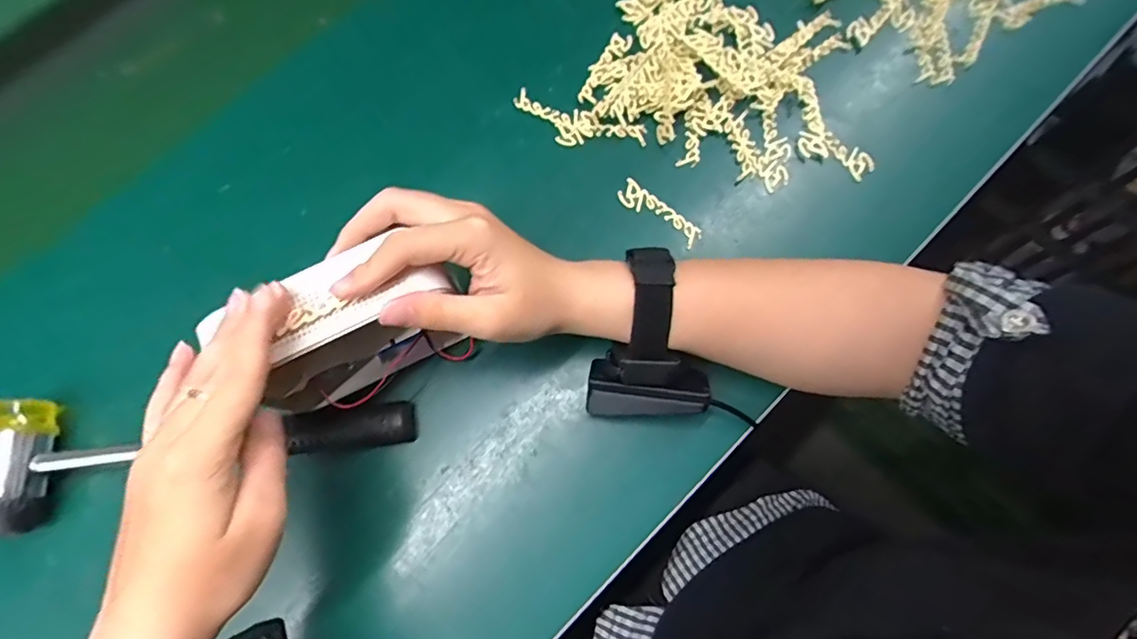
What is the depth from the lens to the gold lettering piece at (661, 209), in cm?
38.1
